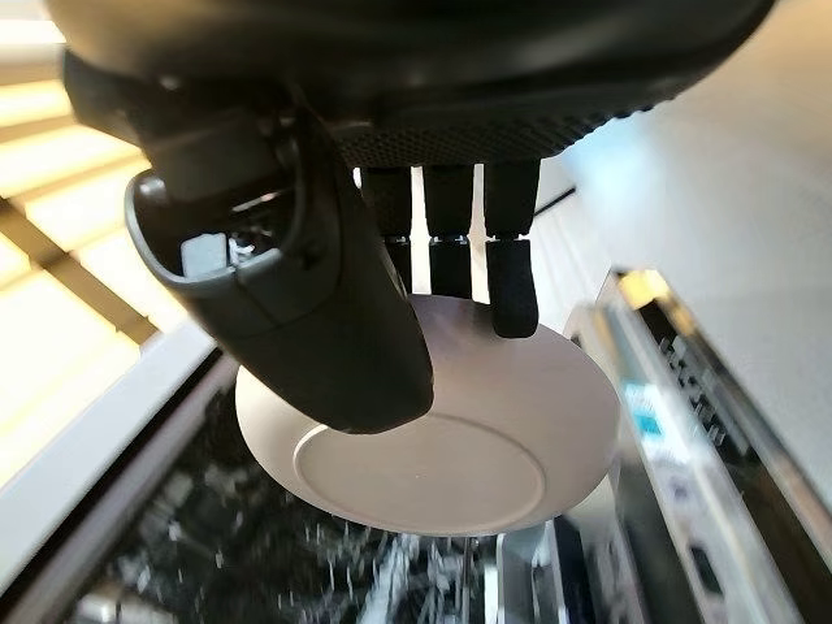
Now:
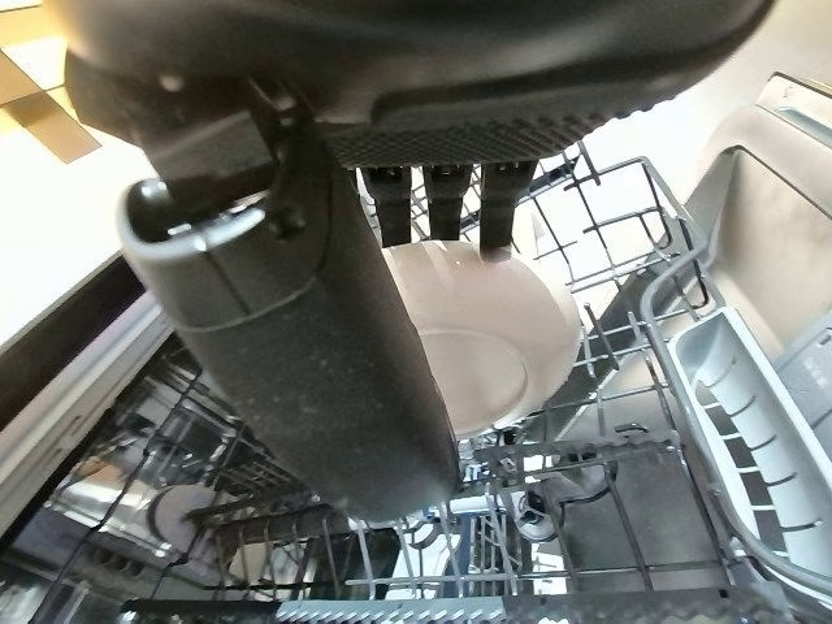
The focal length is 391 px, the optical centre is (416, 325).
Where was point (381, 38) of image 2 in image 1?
on the gripper
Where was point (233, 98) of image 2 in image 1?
on the gripper
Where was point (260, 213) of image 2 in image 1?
moved
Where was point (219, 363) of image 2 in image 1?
on the gripper
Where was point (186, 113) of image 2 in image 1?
on the gripper
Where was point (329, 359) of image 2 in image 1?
moved
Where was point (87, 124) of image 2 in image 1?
on the gripper
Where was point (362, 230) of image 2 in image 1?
on the gripper
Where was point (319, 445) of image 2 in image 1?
on the gripper
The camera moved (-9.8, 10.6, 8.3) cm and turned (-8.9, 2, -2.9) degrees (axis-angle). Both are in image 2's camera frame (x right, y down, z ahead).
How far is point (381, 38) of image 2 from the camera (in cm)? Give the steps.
In image 1: it moves with the camera, so can't triangulate
Depth ≈ 4.5 cm
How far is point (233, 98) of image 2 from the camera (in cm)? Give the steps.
In image 1: it moves with the camera, so can't triangulate
Depth ≈ 4.7 cm
